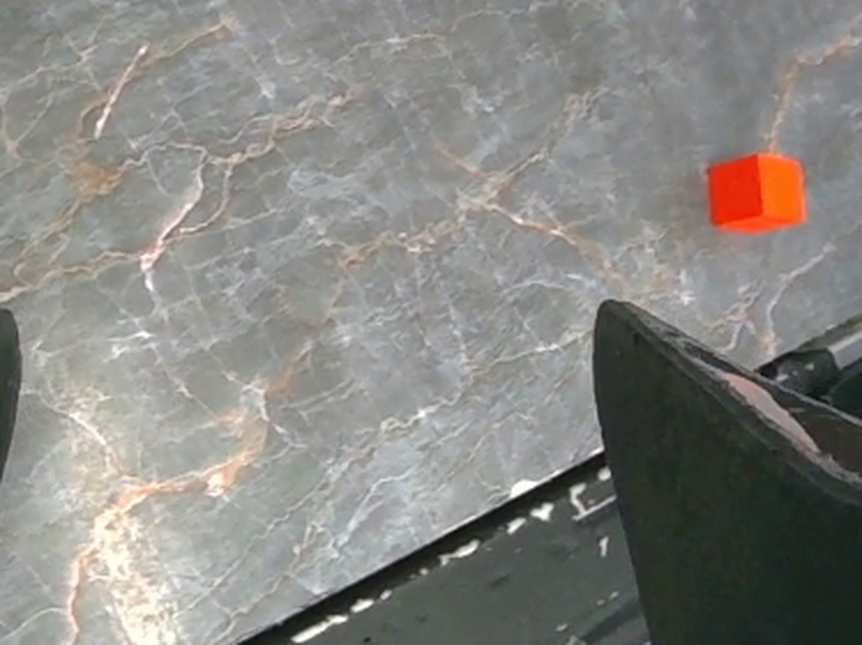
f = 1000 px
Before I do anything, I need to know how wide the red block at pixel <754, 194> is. 3.6 centimetres.
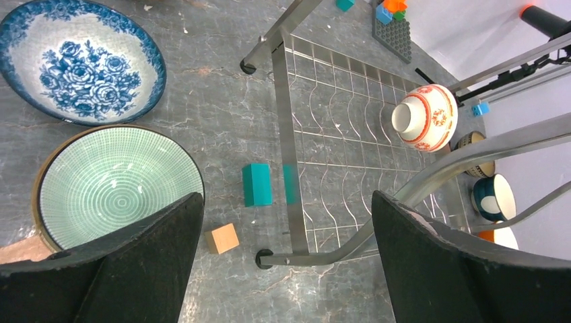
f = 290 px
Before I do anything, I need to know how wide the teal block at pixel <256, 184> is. 3.3 centimetres.
